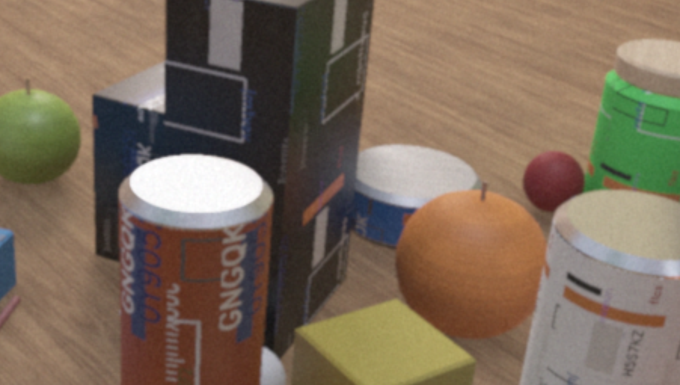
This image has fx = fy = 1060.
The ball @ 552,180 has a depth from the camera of 0.66 m.
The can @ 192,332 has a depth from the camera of 0.36 m.
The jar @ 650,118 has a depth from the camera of 0.63 m.
